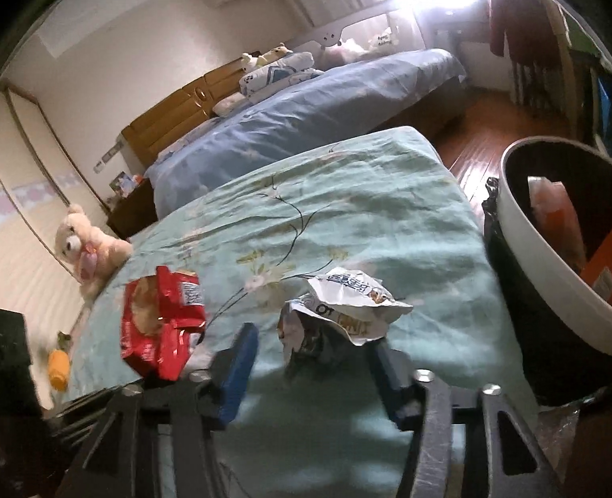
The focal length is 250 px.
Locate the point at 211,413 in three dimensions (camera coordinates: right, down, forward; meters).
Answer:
(-0.029, 0.049, 0.058)

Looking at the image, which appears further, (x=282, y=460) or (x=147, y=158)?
(x=147, y=158)

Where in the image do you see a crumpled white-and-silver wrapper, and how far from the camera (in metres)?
(344, 307), 0.100 metres

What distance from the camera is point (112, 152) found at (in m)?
1.709

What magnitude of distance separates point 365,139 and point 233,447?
14.34 inches

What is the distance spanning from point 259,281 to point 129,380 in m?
0.187

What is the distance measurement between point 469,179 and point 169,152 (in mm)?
2159

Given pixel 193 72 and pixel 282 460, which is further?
pixel 193 72

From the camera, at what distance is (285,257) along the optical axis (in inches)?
8.21

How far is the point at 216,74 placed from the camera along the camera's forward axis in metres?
2.023

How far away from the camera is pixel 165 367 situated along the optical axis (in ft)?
0.342

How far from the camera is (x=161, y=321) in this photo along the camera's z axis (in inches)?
5.04

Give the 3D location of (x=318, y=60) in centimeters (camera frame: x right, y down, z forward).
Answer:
(10.6, -173.9, 176.6)

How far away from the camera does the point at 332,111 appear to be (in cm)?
64.5

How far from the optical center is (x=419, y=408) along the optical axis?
5.9 cm

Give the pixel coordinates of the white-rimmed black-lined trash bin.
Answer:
(544, 271)

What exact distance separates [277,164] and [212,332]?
28.7cm

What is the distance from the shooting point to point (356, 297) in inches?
4.07

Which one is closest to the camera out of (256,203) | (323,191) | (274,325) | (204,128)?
(274,325)
